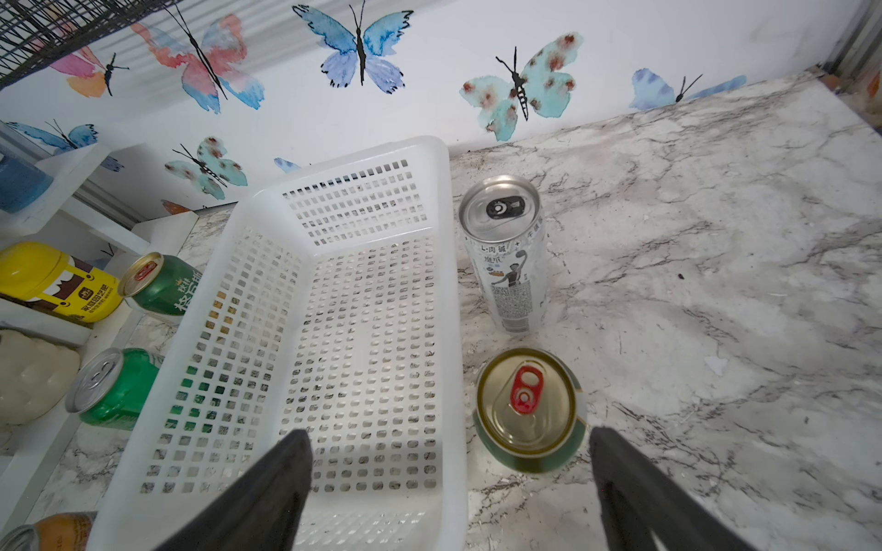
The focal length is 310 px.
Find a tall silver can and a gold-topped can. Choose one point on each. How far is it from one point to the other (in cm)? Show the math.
Tall silver can: at (500, 207), depth: about 20.2 cm
Gold-topped can: at (531, 408), depth: about 16.6 cm
Gap across the image: about 10.8 cm
Depth gap = 20.2 - 16.6 = 3.6 cm
Straight-line distance = sqrt(gap across the image^2 + depth gap^2) = sqrt(10.8^2 + 3.6^2) = 11.4 cm
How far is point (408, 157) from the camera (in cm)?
33.3
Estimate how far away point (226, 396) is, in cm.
30.3
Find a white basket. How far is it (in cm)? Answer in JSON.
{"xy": [317, 339], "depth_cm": 36.2}
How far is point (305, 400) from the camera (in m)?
0.327
